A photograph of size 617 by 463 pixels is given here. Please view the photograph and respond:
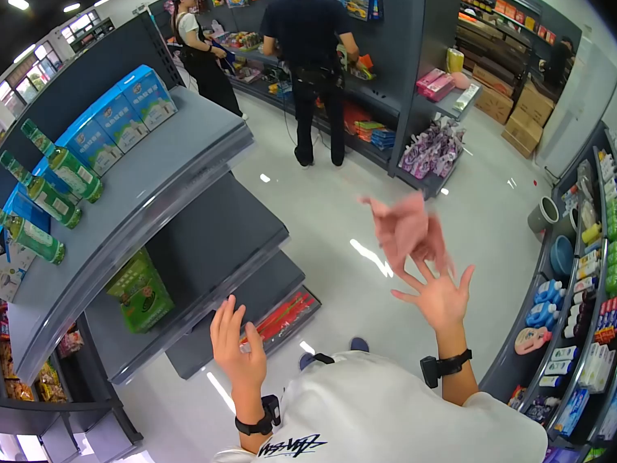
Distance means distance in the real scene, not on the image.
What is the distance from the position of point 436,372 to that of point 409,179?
1745mm

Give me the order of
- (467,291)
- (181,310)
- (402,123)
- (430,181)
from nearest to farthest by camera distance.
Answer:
(467,291)
(181,310)
(402,123)
(430,181)

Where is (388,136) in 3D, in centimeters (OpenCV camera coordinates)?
(67.3, -79.0, 190.0)

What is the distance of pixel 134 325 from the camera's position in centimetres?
48.3

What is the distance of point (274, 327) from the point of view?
53.88 inches

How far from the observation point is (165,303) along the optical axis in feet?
1.66

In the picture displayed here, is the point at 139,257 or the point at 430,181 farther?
the point at 430,181

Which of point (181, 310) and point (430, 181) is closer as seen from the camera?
point (181, 310)

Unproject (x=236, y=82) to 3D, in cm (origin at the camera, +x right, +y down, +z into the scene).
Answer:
(-92.1, -200.5, 280.4)

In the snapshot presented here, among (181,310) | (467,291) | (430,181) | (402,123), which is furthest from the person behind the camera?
(430,181)

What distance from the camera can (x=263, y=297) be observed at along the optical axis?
3.562 feet

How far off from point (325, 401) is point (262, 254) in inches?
14.39

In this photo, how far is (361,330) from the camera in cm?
148.4

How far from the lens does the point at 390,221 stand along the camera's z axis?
0.55 meters

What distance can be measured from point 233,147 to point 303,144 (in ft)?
5.55

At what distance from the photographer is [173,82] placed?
42.7 centimetres

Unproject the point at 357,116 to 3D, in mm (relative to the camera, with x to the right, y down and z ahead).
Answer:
(452, -1027, 2053)

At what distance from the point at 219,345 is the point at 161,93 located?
1.433ft

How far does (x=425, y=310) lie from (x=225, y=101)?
9.050 ft

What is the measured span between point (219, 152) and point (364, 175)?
6.287ft

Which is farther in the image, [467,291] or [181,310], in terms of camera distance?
[181,310]

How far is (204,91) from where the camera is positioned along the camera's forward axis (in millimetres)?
2269

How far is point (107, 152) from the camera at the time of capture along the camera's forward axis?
306 millimetres
